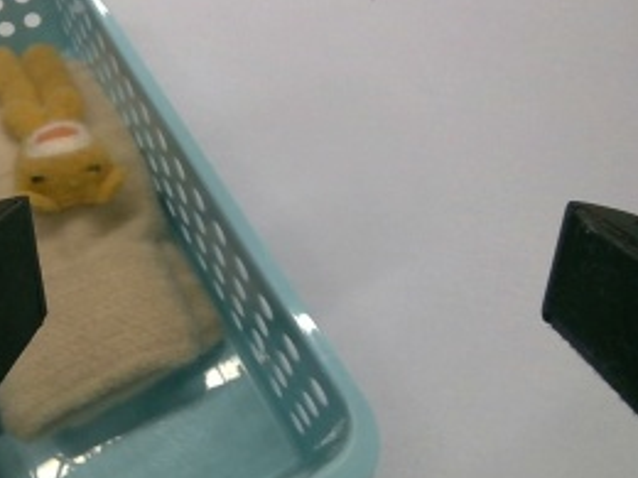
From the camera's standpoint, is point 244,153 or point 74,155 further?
point 244,153

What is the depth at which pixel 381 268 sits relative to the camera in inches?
10.01

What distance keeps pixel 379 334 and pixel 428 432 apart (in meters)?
0.04

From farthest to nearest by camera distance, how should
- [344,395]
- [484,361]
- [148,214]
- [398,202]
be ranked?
[398,202] → [484,361] → [148,214] → [344,395]

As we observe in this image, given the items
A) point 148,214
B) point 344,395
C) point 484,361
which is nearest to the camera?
point 344,395

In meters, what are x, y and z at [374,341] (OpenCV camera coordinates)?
(0.023, 0.045, 0.236)

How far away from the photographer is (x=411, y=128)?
299 millimetres

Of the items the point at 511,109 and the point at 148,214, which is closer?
the point at 148,214

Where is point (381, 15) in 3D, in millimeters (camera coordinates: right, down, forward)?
(39, -142, 342)

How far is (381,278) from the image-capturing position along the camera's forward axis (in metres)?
0.25

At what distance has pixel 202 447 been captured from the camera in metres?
0.20

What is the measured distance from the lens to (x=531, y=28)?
35.2 centimetres

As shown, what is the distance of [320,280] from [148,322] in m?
0.09

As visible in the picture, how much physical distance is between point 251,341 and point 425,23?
0.803ft

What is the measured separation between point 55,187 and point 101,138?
0.04 meters

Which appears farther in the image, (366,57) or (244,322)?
(366,57)

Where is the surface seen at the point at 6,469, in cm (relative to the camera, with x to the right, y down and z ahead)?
(-11.5, 8.6, 18.4)

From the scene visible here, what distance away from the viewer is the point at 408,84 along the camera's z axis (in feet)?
1.03

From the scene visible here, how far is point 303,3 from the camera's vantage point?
34.0cm

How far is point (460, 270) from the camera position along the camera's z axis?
0.853 feet

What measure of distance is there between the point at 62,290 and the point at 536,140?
0.25 m

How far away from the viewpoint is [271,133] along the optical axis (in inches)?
11.19

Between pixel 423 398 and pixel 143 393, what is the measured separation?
11.5 cm
